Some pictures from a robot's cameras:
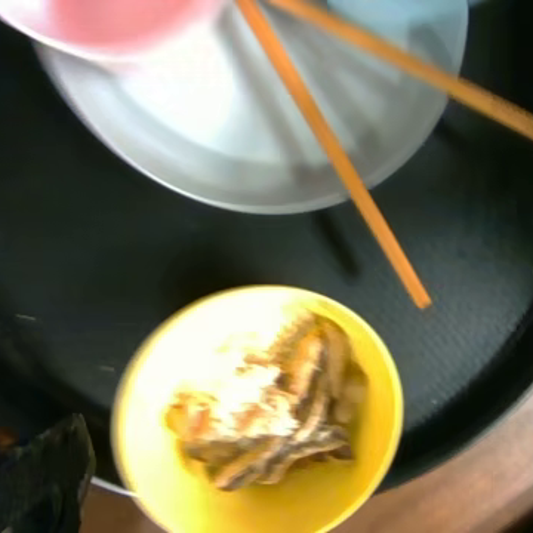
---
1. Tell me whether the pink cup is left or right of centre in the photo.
left
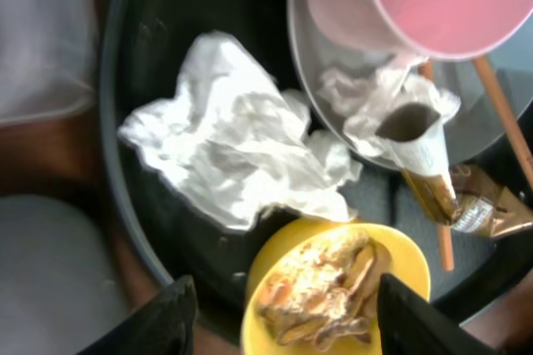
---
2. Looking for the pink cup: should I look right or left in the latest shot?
right
